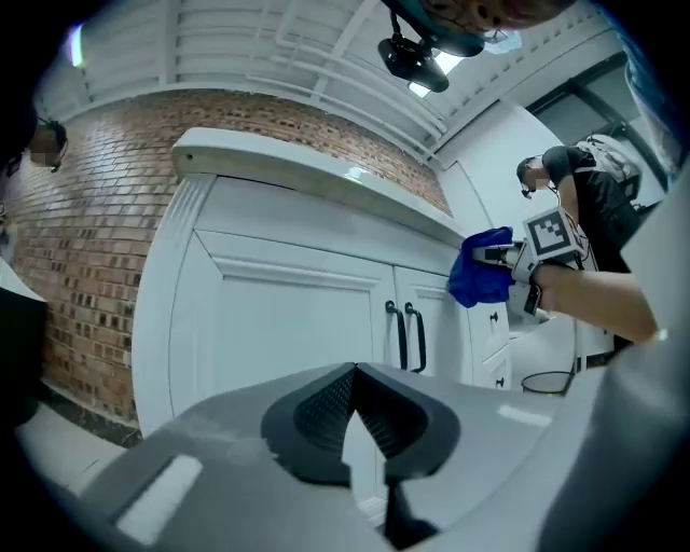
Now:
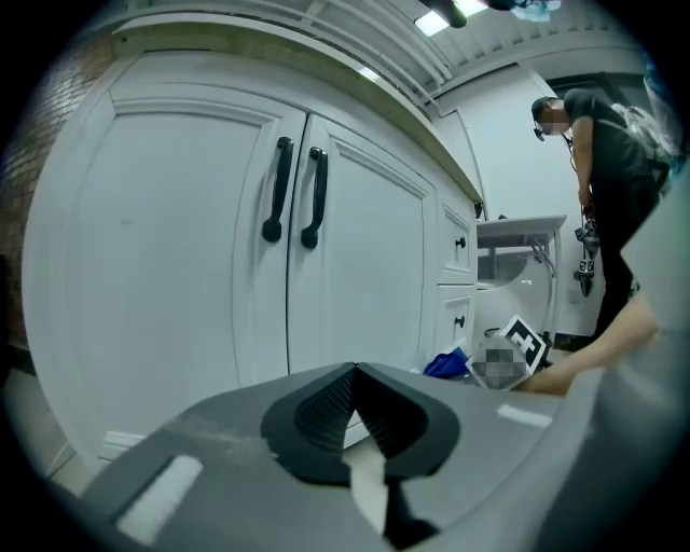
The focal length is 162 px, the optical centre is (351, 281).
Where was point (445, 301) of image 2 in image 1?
[489, 371]
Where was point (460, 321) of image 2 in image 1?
[501, 382]
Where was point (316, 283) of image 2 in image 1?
hidden
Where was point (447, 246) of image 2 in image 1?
[485, 324]
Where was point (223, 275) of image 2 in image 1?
hidden
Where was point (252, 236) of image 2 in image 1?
hidden
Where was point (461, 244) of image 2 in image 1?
[495, 317]
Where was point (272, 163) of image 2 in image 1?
[385, 327]
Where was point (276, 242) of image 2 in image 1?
hidden
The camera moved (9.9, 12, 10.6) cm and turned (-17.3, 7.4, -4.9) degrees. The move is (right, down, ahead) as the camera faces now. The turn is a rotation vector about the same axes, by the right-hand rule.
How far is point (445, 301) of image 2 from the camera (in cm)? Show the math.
Match in image 1: (489, 371)
Lens distortion: too large to triangulate
Depth ≈ 35.1 cm
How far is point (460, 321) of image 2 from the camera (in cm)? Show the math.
Match in image 1: (501, 382)
Lens distortion: too large to triangulate
Depth ≈ 40.2 cm
